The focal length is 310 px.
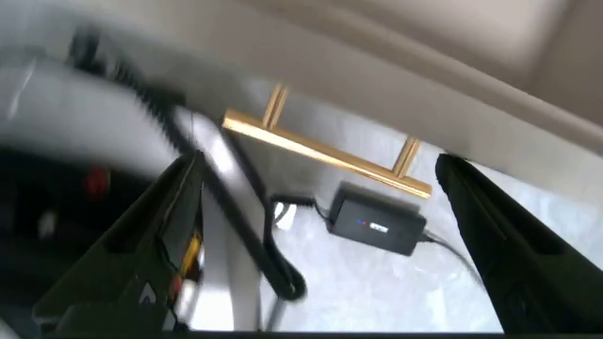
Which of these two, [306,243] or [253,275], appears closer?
[253,275]

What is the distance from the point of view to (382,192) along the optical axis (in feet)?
2.345

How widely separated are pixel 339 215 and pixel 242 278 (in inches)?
11.75

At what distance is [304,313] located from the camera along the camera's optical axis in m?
0.824

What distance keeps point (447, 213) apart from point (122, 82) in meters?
0.714

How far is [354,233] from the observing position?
724 millimetres

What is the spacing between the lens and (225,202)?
1.342ft

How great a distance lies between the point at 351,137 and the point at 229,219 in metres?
0.338

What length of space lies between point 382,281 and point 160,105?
685 millimetres

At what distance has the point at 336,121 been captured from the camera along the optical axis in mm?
647

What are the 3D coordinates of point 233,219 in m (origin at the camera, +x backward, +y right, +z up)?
(-0.422, -0.091, -0.071)

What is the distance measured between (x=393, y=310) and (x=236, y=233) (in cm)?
59.9

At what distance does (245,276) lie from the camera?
47.3cm

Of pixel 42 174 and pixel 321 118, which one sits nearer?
pixel 42 174

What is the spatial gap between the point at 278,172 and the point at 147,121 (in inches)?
13.56

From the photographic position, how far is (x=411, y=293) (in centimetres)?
81.4

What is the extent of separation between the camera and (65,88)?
372 millimetres

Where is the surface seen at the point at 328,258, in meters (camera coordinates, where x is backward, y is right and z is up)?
(-0.769, 0.072, -0.227)

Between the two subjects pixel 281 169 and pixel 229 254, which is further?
pixel 281 169

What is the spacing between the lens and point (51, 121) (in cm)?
38.1

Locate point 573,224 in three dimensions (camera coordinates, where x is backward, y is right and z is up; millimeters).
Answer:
(-763, 686, -143)
